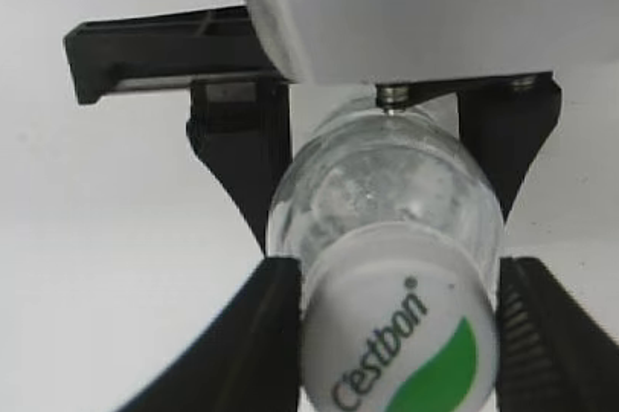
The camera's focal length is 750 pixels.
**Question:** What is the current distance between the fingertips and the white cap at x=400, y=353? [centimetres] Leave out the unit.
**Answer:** 0.7

